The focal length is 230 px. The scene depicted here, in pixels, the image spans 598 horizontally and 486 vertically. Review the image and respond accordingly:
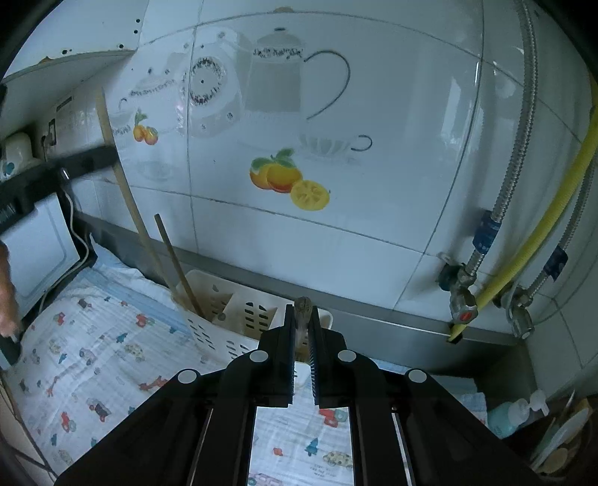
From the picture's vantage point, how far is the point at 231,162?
0.259 meters

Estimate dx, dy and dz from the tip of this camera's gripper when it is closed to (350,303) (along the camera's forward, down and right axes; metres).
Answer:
(0.198, 0.036, 0.075)

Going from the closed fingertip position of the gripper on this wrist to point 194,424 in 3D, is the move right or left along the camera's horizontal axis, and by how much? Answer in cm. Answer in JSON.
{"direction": "left", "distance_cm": 3.3}

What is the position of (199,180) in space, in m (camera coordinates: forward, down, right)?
(0.285, -0.101, -0.137)

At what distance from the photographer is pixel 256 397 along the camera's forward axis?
0.066 m

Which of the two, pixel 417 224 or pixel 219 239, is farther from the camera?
pixel 219 239

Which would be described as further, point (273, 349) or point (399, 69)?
point (399, 69)

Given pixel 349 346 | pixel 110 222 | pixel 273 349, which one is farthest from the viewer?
pixel 110 222

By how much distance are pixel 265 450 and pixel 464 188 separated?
412 millimetres

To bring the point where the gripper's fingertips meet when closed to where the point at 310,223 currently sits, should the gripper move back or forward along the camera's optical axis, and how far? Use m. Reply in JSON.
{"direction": "forward", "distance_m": 0.150}

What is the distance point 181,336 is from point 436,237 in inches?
16.72

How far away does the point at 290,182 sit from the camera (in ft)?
0.840

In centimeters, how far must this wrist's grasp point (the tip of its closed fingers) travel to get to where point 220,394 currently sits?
7.6

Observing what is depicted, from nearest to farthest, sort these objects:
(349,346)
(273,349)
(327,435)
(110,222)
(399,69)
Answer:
(273,349)
(399,69)
(327,435)
(349,346)
(110,222)

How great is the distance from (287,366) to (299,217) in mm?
218

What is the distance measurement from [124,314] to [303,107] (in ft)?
1.552

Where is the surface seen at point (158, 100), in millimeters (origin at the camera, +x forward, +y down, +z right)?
(223, -216, -196)

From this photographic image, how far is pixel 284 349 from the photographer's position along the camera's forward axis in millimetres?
87

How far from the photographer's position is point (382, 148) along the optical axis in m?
0.206

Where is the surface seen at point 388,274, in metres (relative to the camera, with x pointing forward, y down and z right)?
(0.289, 0.027, 0.120)

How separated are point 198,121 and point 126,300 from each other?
385 mm

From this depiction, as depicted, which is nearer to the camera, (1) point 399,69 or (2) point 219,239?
(1) point 399,69

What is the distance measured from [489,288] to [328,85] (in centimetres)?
32.7

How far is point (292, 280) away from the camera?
0.340 meters

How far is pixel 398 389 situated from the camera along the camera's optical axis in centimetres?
6.5

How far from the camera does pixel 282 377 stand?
0.074m

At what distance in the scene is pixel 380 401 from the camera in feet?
0.179
